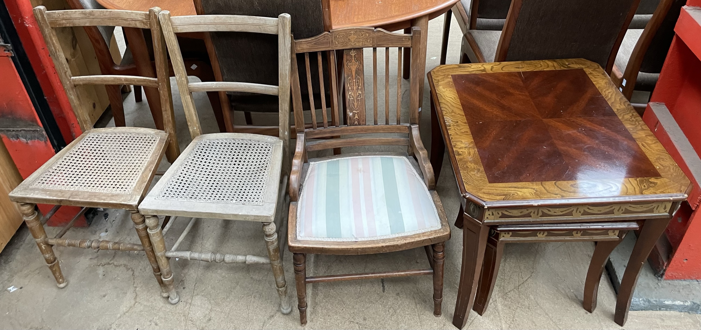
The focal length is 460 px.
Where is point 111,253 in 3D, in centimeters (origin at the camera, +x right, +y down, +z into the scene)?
(-111, 41, 214)

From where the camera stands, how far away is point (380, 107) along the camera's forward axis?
3018mm

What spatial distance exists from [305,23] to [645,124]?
1250mm

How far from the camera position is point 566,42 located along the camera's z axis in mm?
1902

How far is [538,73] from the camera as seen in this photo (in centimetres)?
183

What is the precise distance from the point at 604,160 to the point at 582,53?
729mm

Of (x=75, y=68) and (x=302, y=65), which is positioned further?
(x=75, y=68)

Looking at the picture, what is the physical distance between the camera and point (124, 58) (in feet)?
7.78

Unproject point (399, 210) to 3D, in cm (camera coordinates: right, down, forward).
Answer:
(17, 16, 162)

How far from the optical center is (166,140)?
6.30ft

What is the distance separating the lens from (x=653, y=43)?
2062 millimetres

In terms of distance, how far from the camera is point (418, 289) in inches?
76.1

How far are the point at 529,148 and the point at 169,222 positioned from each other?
1.52 m

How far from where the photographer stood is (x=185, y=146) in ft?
8.92

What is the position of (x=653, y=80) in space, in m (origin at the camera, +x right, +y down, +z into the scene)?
(1.43, -0.40, 2.17)

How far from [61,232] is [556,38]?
2.21 meters

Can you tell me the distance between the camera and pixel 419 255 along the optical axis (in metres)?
2.08

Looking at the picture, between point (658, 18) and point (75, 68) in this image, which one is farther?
point (75, 68)

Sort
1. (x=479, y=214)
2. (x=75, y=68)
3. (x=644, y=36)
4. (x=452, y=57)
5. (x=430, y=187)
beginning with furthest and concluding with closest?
(x=452, y=57) > (x=75, y=68) > (x=644, y=36) > (x=430, y=187) > (x=479, y=214)

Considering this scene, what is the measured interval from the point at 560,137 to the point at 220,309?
1.44 m

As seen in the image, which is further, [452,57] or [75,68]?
[452,57]

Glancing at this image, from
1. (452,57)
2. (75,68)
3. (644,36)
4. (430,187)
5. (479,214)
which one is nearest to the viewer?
(479,214)

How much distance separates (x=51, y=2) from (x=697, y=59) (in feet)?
9.42
